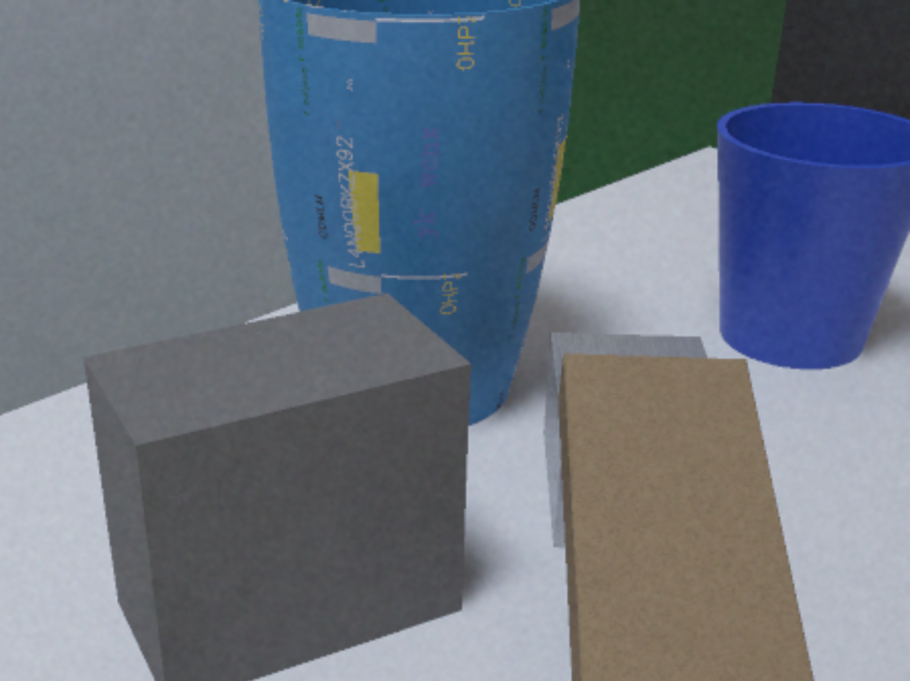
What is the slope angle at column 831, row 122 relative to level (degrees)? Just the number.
82
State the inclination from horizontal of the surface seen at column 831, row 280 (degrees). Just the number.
82
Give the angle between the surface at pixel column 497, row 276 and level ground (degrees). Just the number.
83
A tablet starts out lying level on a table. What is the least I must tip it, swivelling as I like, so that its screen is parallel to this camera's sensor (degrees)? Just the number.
63
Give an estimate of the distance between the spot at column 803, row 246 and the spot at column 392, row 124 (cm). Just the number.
16.6
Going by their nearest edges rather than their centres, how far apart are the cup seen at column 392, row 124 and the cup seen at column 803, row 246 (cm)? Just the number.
6.8
